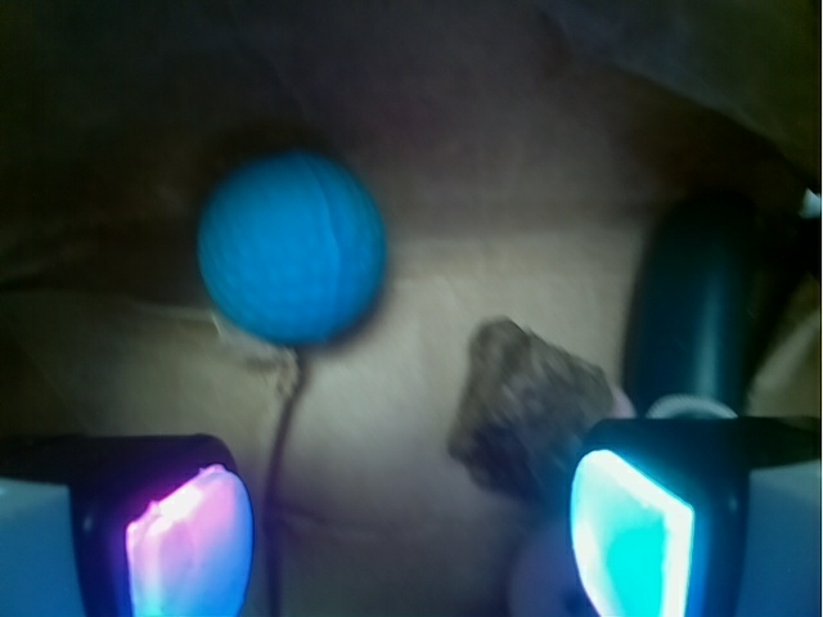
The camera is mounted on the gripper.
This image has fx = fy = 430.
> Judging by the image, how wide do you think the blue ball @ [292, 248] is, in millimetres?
Approximately 41 millimetres.
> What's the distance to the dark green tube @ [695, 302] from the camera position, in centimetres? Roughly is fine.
Approximately 9 centimetres.
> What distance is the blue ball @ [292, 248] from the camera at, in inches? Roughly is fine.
Approximately 3 inches.
